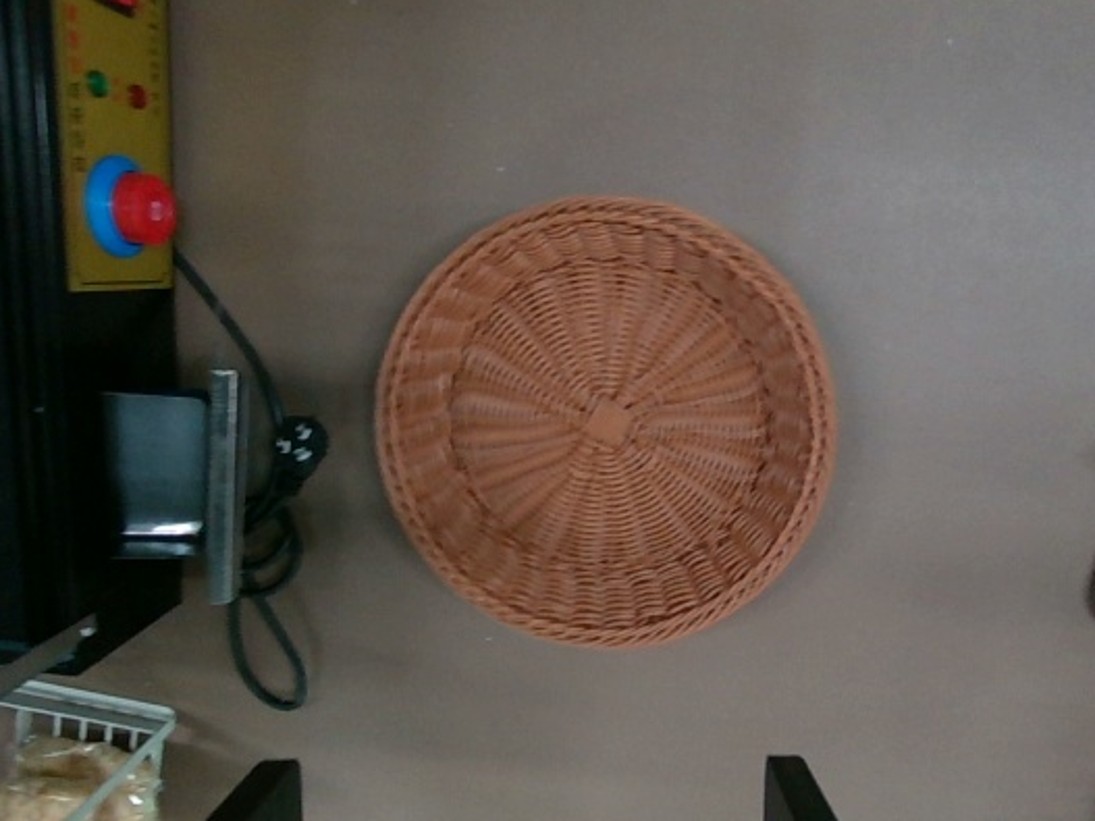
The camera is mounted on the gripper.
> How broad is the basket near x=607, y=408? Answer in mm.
292 mm wide.
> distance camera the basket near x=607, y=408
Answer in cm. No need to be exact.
55 cm, roughly.
